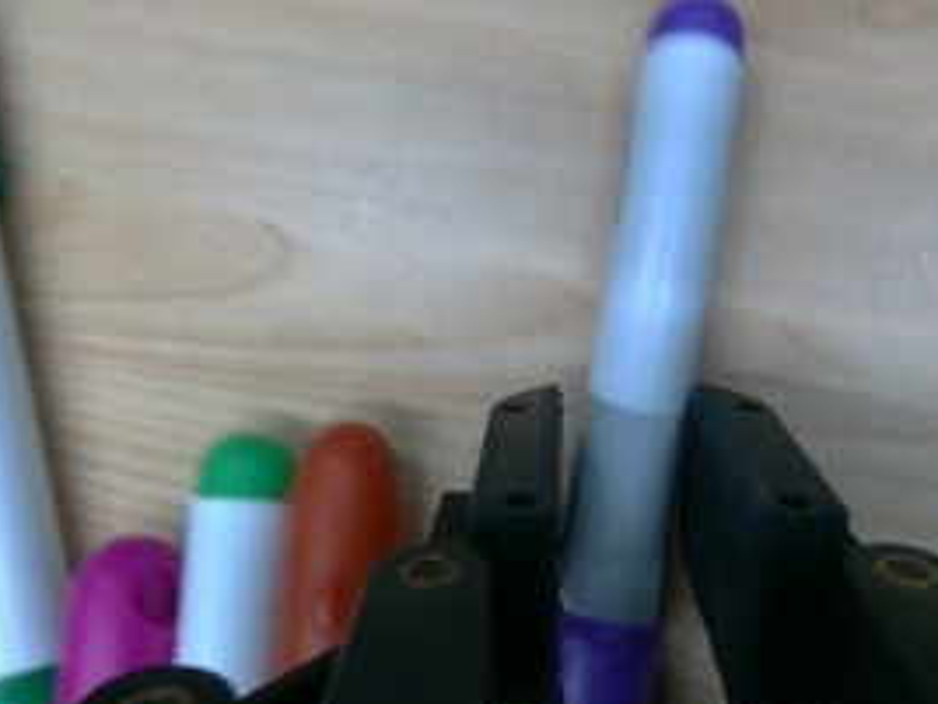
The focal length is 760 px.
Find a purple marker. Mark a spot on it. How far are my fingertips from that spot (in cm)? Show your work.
Where the fingertips would meet: at (608, 464), depth ≈ 11.2 cm
Purple marker: at (124, 600), depth ≈ 10.7 cm
Ahead = object depth - fingertip depth = 10.7 - 11.2 = -0.5 cm
Right of the fingertips ≈ -6.9 cm
Down from the fingertips ≈ 1.9 cm
Straight-line distance = √(ahead² + right² + down²) = √((-0.5)² + (-6.9)² + 1.9²) = 7.2 cm
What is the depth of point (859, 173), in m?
0.114
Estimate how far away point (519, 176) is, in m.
0.121
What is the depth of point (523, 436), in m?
0.086
